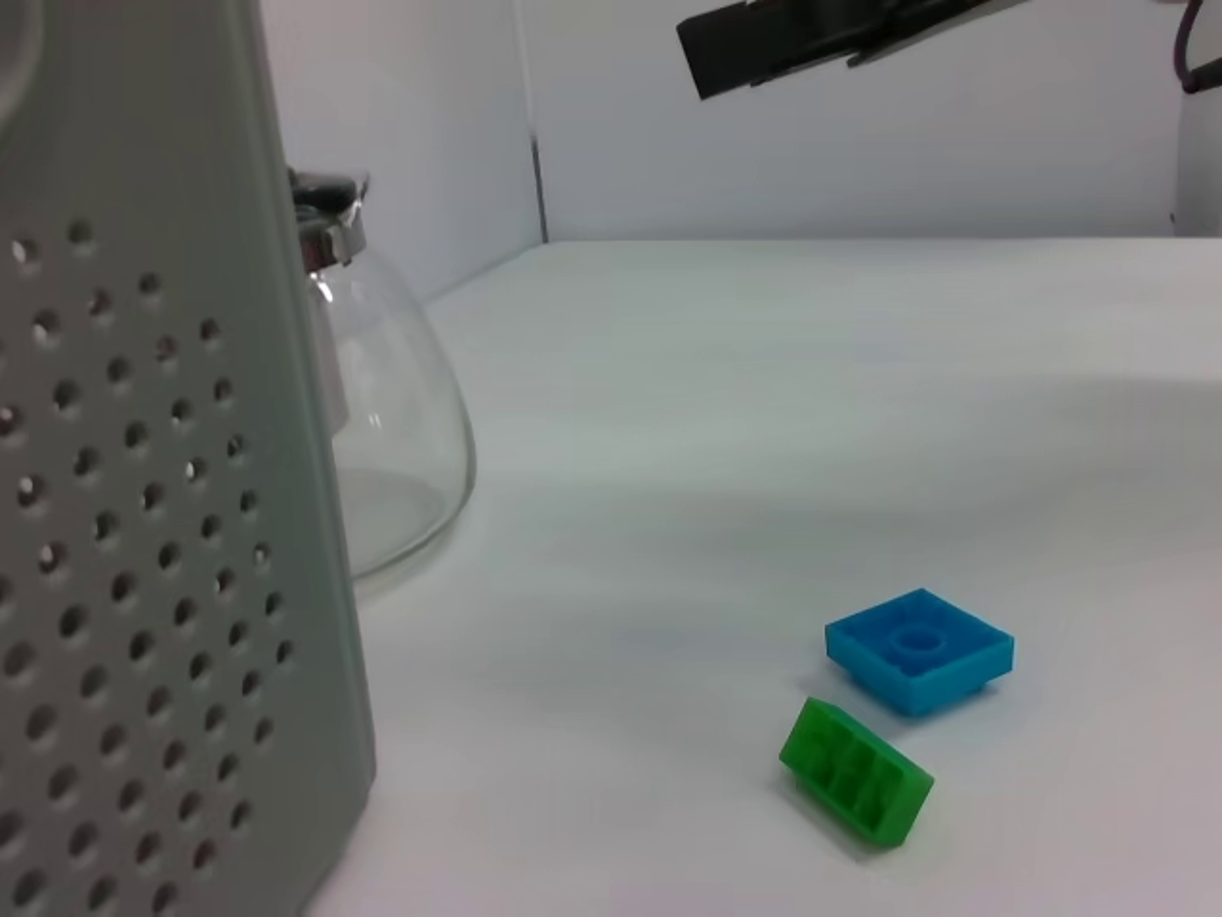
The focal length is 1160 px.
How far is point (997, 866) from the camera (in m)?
0.230
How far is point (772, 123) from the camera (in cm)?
72.9
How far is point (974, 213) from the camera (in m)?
0.710
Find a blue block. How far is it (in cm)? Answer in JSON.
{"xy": [913, 650], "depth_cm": 28.0}
